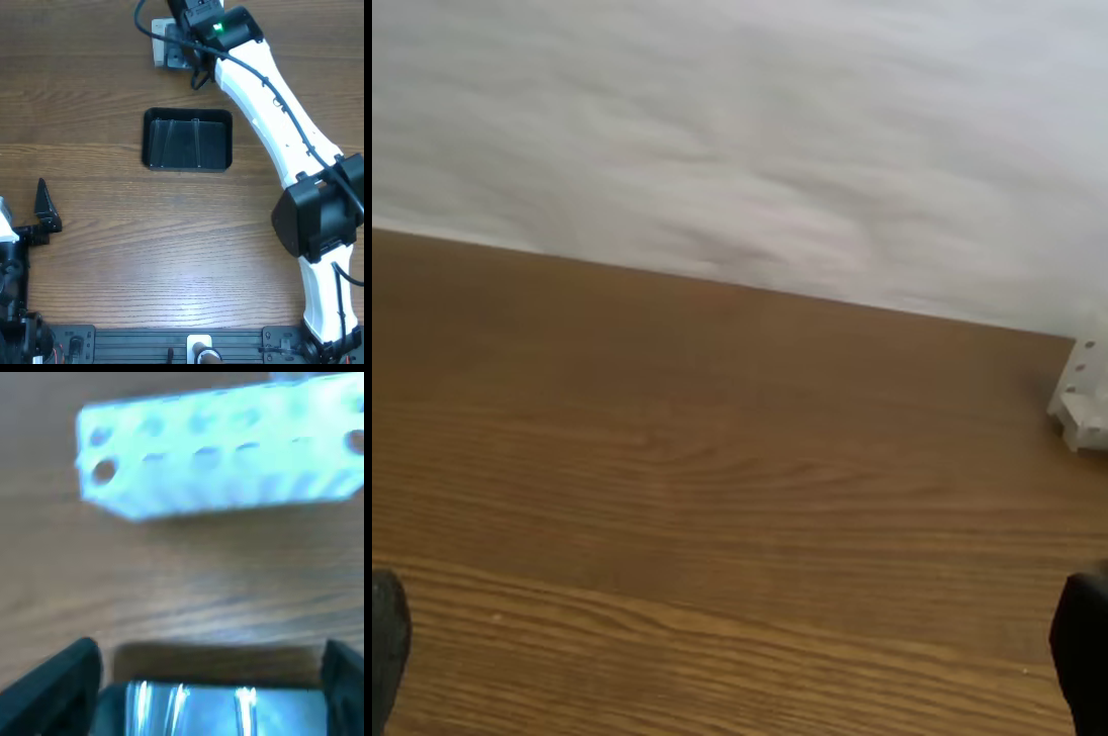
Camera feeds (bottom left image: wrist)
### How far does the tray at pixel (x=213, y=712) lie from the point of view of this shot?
About 0.262 m from the camera.

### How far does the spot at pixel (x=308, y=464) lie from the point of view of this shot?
About 0.183 m from the camera.

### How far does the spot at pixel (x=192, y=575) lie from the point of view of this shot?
About 0.277 m from the camera.

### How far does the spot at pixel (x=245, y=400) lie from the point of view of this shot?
About 0.185 m from the camera.

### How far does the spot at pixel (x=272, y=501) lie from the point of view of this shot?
About 0.262 m from the camera.

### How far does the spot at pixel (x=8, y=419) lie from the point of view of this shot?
About 0.320 m from the camera.

